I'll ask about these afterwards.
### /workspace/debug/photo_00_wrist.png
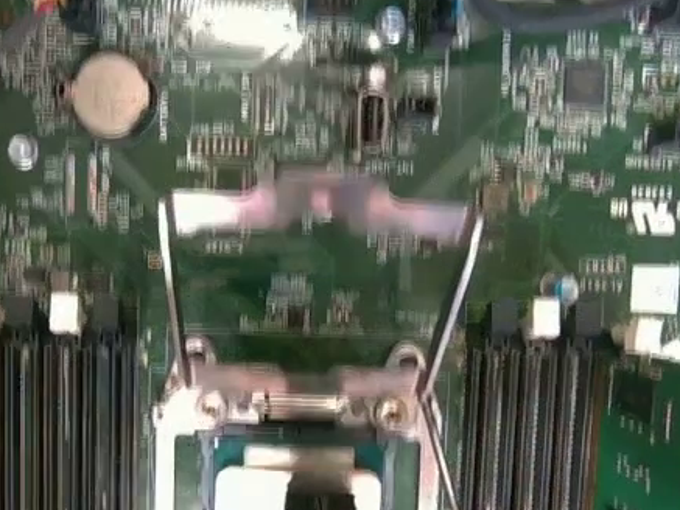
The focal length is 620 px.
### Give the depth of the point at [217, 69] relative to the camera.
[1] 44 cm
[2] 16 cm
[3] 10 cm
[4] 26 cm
[2] 16 cm

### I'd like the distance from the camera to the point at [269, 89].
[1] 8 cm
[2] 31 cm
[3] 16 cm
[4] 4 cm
[3] 16 cm

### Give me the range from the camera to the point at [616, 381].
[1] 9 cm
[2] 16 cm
[2] 16 cm

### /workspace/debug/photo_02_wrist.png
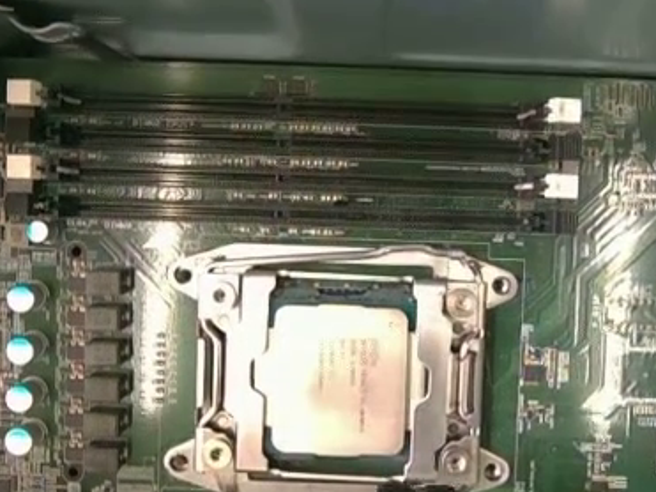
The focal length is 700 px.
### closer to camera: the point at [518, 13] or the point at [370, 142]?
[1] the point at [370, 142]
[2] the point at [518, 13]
[2] the point at [518, 13]

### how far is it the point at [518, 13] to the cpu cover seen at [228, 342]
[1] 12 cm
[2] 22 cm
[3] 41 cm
[1] 12 cm

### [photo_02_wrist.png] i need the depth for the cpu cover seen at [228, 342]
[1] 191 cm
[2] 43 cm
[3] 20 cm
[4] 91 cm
[3] 20 cm

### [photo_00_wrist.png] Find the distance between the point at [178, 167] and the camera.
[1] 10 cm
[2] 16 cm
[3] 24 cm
[2] 16 cm

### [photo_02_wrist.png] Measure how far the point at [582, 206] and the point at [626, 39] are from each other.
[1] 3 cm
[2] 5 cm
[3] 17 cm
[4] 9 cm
[2] 5 cm

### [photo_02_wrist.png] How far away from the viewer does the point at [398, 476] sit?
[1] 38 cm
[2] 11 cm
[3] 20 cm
[3] 20 cm

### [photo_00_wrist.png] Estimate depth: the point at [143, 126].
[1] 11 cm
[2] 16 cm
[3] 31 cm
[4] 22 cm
[2] 16 cm

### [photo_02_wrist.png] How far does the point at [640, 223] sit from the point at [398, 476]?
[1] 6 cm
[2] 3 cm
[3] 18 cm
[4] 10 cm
[4] 10 cm

